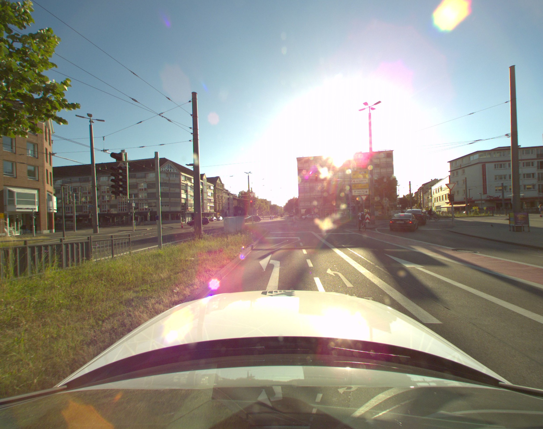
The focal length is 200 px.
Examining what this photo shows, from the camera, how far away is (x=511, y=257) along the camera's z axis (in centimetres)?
669

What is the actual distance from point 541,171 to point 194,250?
264ft

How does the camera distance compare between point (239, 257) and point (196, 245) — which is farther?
point (196, 245)

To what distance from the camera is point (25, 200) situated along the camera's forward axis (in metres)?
27.6

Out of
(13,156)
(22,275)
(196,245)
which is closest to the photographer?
(22,275)

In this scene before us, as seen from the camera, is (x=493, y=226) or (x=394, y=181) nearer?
(x=493, y=226)

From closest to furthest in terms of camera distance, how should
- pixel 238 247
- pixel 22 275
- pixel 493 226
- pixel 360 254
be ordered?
pixel 22 275, pixel 360 254, pixel 238 247, pixel 493 226

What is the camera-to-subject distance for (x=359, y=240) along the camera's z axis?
36.8ft

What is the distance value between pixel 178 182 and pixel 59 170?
4627cm

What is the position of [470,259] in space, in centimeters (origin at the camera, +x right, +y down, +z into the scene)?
(617, 145, 642)

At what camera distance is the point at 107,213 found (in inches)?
2504

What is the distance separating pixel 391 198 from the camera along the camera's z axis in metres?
54.8

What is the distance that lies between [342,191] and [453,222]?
4068cm

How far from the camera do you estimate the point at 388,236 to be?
42.6 ft

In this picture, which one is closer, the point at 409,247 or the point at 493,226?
the point at 409,247

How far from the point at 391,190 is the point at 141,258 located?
60343 mm

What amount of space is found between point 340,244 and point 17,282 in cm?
1015

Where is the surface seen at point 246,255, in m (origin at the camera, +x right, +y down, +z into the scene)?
(-1.08, 1.57, 7.66)

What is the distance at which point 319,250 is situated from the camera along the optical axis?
28.2ft

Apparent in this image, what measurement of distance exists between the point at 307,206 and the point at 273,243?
183 feet

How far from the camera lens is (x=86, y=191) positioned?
65.0 metres

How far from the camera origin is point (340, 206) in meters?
63.9

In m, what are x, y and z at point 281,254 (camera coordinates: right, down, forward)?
(0.25, 1.54, 7.66)
